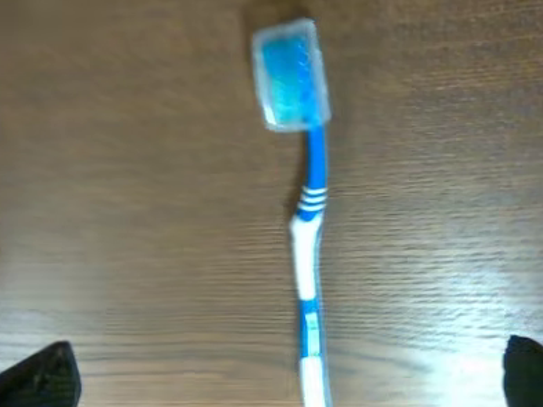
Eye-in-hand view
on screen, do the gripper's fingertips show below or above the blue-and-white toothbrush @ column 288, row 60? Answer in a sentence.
The gripper's fingertips appear below the blue-and-white toothbrush @ column 288, row 60 in the shot.
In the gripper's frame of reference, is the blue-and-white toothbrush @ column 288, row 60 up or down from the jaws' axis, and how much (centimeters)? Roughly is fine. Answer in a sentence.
The gripper's vertical error to the blue-and-white toothbrush @ column 288, row 60, expressed in its own frame, is 5 cm up.
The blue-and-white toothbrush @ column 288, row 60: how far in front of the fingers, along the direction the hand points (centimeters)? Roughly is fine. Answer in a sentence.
Only counting the approach direction, the blue-and-white toothbrush @ column 288, row 60 is forward of the fingertip plane by 9 cm.
